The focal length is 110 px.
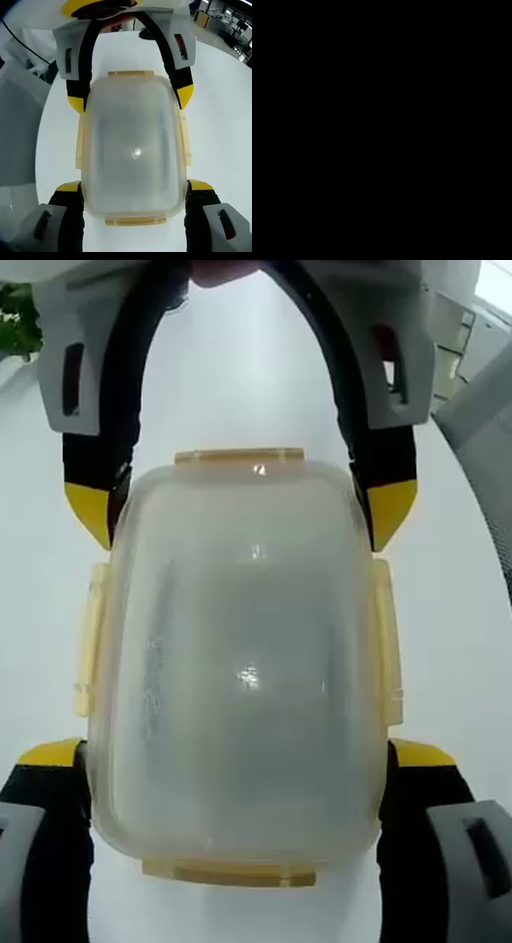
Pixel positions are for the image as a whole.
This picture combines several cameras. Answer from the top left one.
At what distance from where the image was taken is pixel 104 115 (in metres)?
0.147

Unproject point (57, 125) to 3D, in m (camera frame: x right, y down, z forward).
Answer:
(-0.142, -0.002, 0.200)

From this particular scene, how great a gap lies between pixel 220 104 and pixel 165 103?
0.185 m

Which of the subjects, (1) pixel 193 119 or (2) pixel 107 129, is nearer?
(2) pixel 107 129

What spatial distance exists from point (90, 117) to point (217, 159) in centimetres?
23.8

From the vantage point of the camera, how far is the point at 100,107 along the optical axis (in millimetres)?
148

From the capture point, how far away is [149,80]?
155mm

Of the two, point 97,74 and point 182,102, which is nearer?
point 182,102

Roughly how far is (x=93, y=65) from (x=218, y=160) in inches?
14.39

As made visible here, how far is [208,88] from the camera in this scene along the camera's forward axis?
0.697 ft

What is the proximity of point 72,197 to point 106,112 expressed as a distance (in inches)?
4.40

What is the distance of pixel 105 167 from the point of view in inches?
5.12

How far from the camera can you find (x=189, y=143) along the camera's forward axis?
173 millimetres

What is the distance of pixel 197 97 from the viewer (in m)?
0.204

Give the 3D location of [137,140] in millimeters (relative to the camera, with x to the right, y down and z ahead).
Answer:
(15, 19, 143)

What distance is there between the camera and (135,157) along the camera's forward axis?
0.136 m
